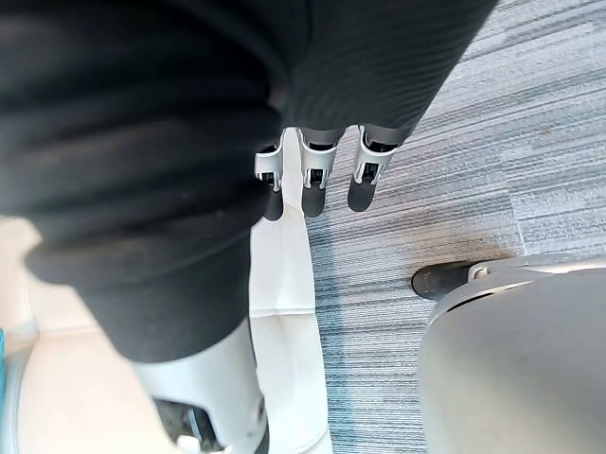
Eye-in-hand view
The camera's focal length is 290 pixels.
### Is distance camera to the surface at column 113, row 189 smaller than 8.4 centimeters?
Yes.

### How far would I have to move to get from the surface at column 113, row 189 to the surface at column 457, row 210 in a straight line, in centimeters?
Approx. 62.2 centimeters.

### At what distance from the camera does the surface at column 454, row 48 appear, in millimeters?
Approx. 67 millimeters.

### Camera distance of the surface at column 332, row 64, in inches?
Approx. 2.6 inches.

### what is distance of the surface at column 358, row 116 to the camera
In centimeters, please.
Approx. 8.6 centimeters.

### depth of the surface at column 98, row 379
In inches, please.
Approx. 12.7 inches.

